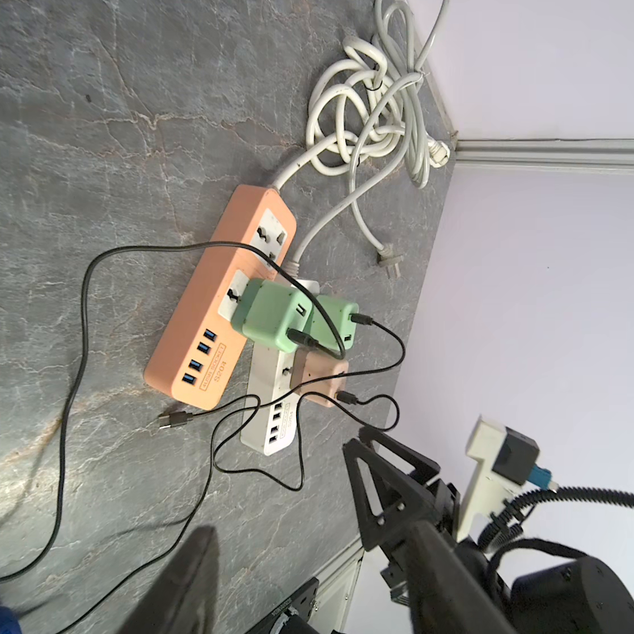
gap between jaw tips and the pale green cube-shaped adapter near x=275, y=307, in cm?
approx. 18.5cm
